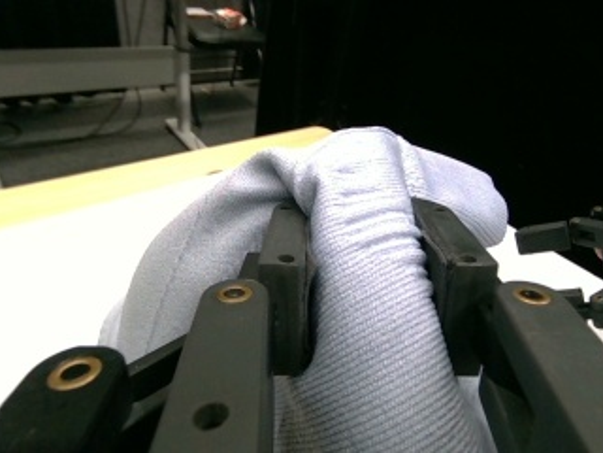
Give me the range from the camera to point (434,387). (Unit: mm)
approx. 75 mm
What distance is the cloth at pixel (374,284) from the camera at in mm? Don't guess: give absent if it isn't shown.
approx. 83 mm
